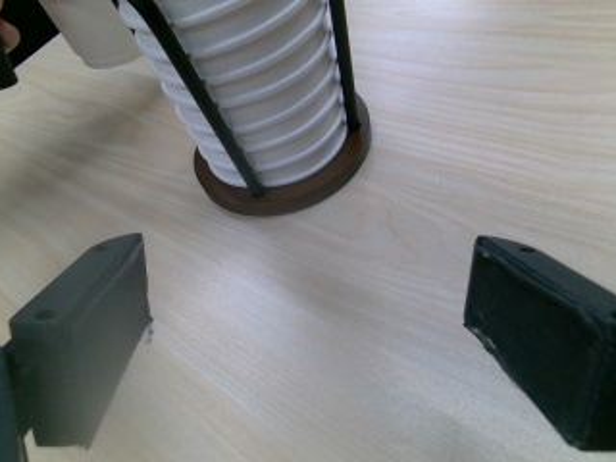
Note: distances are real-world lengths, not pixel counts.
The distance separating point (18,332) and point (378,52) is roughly 28.2cm.
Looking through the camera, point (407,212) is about 20.7cm away.
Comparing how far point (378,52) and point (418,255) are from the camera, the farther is point (378,52).
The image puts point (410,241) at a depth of 19.7cm.
